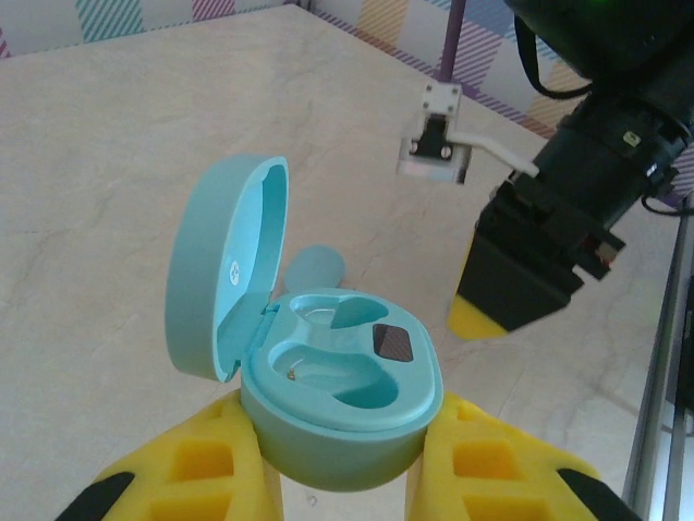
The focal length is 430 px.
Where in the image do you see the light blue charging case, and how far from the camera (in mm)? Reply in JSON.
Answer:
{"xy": [344, 383], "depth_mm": 85}

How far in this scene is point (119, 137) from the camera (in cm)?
41.7

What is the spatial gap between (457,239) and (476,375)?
0.15 meters

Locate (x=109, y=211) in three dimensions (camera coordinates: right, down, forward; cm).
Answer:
(-19.9, -4.1, 35.3)

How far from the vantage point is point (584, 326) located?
0.39m

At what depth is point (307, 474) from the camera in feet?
0.24

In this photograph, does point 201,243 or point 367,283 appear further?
point 367,283

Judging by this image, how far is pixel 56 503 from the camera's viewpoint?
0.712ft

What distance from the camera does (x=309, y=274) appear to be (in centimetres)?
32.7

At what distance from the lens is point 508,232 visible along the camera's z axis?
0.23 m

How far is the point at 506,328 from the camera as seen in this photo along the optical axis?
9.21 inches

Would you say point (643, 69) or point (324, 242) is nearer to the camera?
point (643, 69)

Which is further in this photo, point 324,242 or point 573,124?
point 324,242

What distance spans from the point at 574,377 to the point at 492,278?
7.24 inches

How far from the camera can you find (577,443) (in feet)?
1.02

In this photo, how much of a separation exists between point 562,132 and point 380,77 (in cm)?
46.4

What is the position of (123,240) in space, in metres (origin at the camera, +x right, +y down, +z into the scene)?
(-0.178, -0.016, 0.337)

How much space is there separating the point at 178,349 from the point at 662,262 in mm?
568
